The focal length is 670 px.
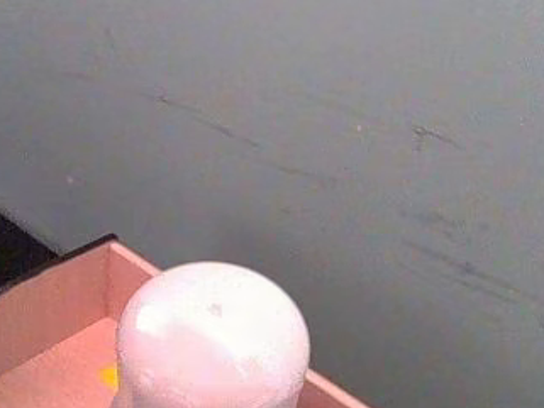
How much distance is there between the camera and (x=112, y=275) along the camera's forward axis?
1.224ft

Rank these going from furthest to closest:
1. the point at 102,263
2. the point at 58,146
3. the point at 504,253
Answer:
the point at 58,146 → the point at 102,263 → the point at 504,253

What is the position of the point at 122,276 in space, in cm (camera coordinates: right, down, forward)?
(-8.4, 4.1, 36.7)

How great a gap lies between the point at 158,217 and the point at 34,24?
0.570 ft

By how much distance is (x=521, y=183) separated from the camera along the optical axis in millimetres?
319

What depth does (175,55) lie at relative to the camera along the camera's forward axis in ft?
1.365

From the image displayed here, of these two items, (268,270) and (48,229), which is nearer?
(268,270)

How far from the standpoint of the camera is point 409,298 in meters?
0.376

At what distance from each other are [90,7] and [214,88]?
0.116 meters

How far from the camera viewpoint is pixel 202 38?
0.399 meters

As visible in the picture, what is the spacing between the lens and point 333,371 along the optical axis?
431mm

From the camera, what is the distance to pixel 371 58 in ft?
1.118

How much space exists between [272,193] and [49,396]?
0.175 meters

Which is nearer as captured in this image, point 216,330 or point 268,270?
point 216,330

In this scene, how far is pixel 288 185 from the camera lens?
400 millimetres

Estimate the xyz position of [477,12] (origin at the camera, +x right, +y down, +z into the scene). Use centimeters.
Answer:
(8.5, -8.0, 30.5)

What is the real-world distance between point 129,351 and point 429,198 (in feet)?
0.860

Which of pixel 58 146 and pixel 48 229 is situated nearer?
pixel 58 146

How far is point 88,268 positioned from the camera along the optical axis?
36.0 centimetres

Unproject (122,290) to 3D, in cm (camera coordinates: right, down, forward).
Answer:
(-8.5, 4.9, 37.2)

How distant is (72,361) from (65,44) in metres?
0.241

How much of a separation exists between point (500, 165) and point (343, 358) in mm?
161

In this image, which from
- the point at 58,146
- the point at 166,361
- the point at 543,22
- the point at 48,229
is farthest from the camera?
the point at 48,229
